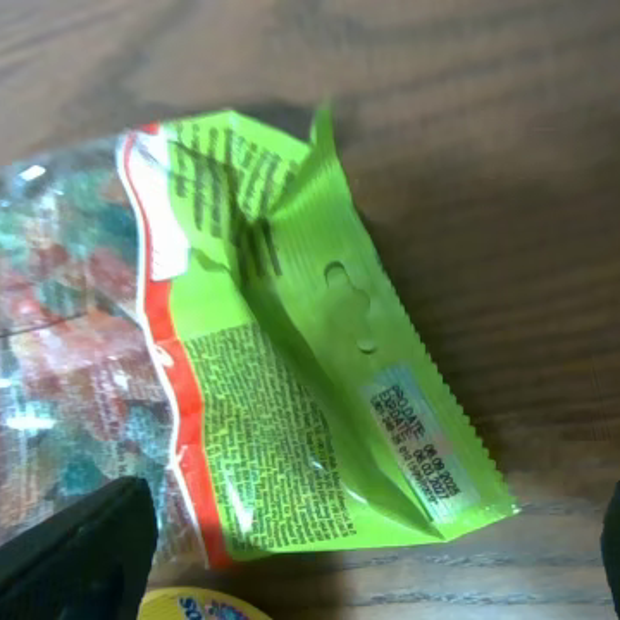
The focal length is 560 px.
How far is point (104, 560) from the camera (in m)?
0.081
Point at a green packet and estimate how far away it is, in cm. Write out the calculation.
Position in the image: (161, 334)
Endpoints: (154, 124), (210, 565)
Apparent span = sqrt((210 - 154)**2 + (565 - 124)**2) = 445 px
Physical span ~ 12.9 cm
Distance = focal length * physical span / apparent span = 560 * 12.9 / 445 = 16.2 cm
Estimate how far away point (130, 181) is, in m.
0.161
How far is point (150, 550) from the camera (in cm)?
10.1
